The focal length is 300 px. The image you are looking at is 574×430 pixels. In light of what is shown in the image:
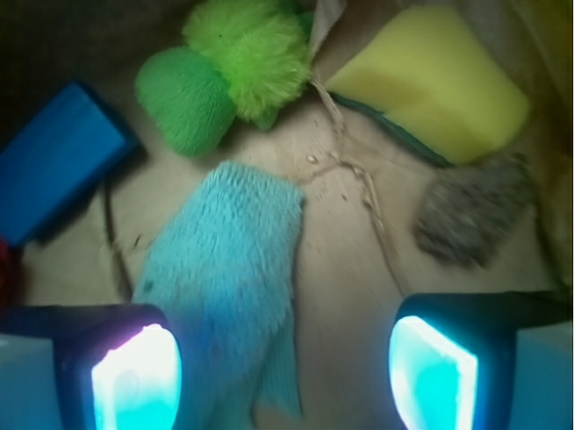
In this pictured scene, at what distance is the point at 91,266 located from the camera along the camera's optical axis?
11.9 centimetres

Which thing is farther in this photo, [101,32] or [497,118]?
[101,32]

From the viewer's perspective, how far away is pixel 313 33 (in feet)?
0.330

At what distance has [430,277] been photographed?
0.111 m

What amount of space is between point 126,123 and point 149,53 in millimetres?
31

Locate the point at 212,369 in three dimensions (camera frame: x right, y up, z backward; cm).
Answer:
(-2.0, -5.0, -9.6)

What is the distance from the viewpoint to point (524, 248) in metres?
0.106

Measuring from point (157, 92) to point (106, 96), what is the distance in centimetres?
4.6

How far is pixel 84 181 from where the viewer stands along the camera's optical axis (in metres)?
0.110

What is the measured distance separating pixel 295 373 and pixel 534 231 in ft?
0.354

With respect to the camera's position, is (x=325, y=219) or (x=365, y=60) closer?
(x=365, y=60)

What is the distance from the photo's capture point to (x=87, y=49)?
0.372 feet

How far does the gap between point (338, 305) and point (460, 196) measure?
58 millimetres

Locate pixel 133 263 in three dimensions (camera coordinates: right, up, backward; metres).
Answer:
(-0.057, -0.018, -0.119)

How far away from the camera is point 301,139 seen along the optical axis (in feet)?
0.406

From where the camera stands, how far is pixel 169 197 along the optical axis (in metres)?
0.123

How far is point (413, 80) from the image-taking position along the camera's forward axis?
8.9cm

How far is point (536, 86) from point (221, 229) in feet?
0.414

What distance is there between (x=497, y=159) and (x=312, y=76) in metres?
0.068

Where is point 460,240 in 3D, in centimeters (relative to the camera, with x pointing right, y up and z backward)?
(5.9, -0.7, -9.1)
